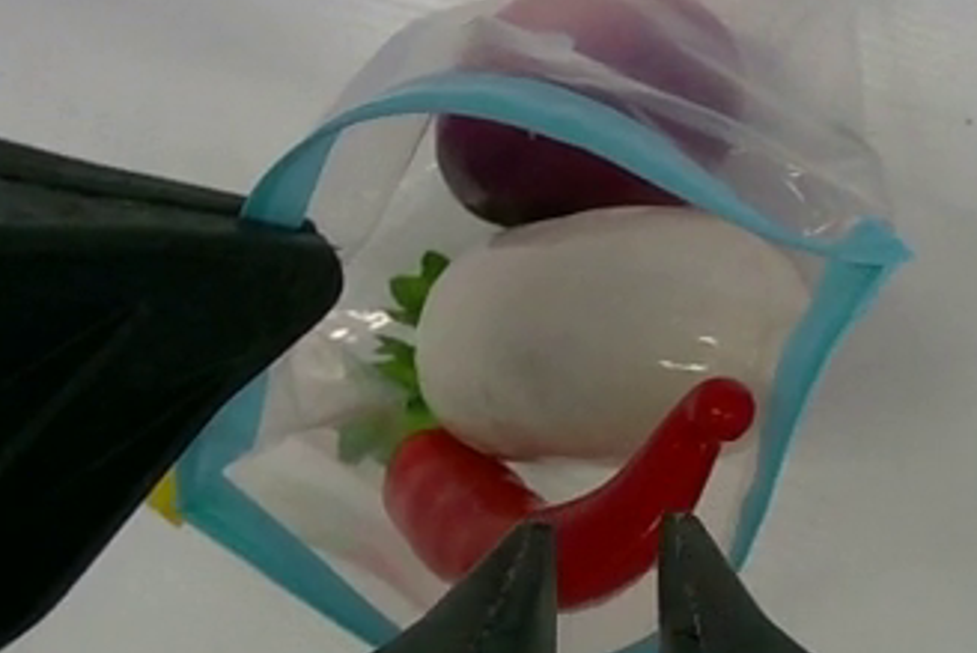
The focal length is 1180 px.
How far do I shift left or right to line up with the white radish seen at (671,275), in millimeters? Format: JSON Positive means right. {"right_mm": 11}
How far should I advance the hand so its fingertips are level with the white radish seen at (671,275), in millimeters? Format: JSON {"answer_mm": 87}
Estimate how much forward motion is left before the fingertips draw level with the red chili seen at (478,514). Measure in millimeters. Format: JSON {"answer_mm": 60}
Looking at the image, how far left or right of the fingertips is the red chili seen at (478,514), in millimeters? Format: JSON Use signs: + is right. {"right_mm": -30}
